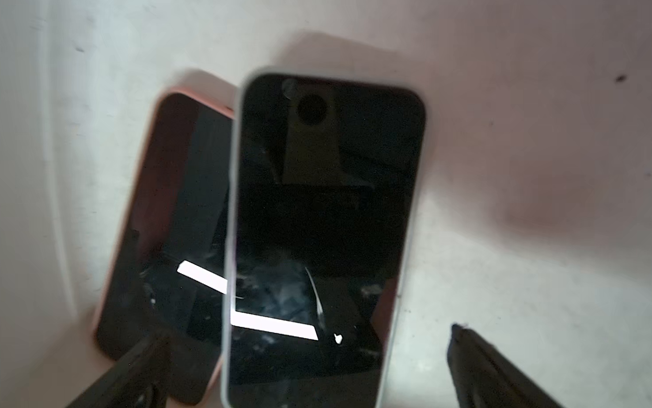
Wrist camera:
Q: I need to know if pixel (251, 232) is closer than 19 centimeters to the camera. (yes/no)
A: yes
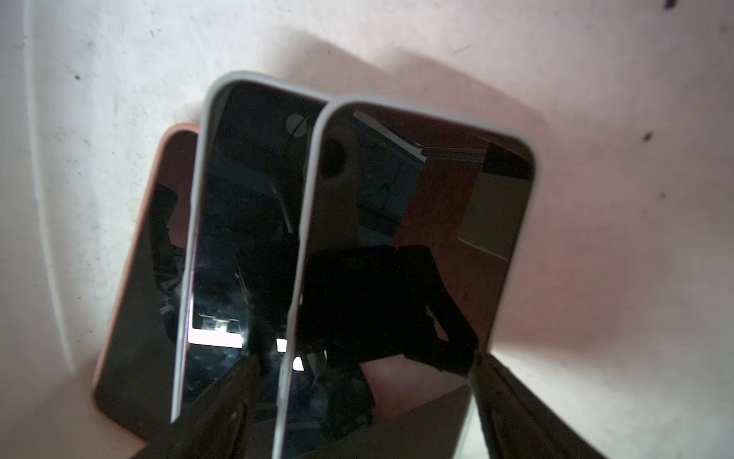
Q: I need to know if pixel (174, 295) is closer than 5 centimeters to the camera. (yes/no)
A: no
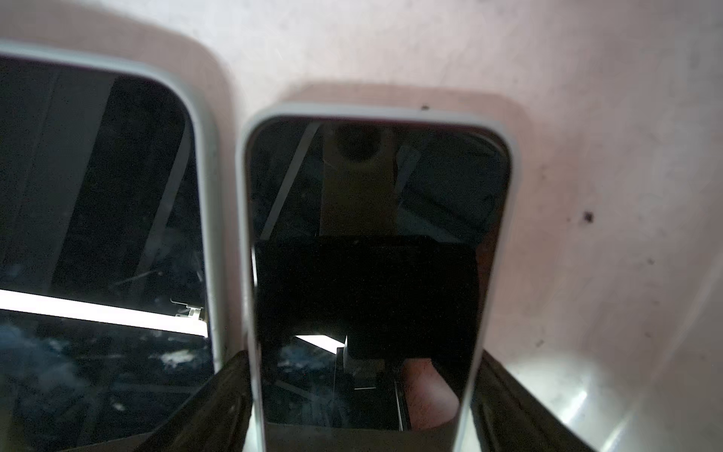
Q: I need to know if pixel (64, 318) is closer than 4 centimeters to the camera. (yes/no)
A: no
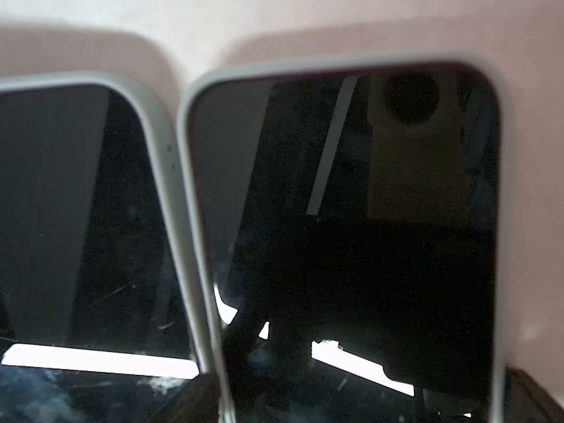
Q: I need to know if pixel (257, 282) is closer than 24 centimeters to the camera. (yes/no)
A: yes
